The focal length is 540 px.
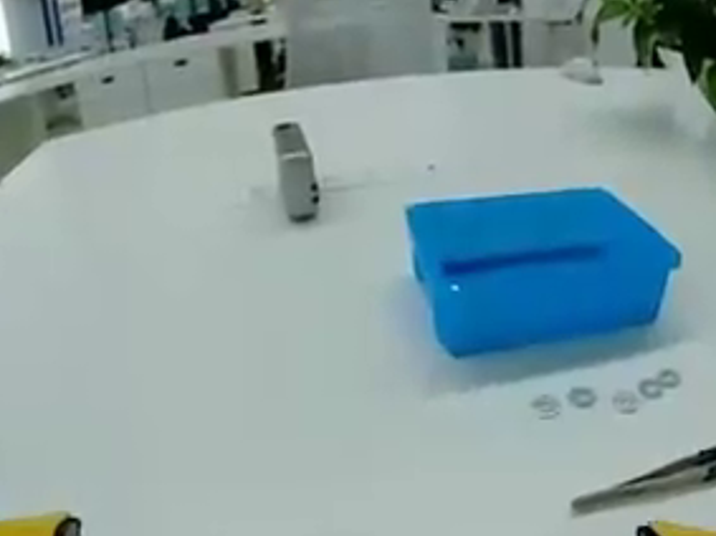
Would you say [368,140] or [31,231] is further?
[368,140]

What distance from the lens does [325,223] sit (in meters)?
0.506

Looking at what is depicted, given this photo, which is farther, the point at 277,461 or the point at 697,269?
the point at 697,269

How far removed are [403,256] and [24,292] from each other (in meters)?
0.363

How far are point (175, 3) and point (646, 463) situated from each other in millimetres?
5429

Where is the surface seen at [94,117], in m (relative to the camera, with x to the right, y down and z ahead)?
(-1.341, -0.764, 2.413)

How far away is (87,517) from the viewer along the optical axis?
235 mm

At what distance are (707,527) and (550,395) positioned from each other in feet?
0.399

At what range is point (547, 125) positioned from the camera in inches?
29.16

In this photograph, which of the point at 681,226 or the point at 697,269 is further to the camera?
the point at 681,226

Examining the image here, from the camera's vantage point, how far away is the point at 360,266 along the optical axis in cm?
43.2

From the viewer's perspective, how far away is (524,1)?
3232mm

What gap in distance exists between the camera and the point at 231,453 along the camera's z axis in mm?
273

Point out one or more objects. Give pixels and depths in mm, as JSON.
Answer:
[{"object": "tweezers", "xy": [666, 476], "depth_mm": 222}]

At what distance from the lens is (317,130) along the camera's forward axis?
79.2 centimetres

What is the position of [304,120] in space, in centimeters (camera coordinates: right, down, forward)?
(-8.7, -24.3, 85.4)

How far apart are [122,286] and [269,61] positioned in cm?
314.0

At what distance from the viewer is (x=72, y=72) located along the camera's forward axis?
90.98 inches
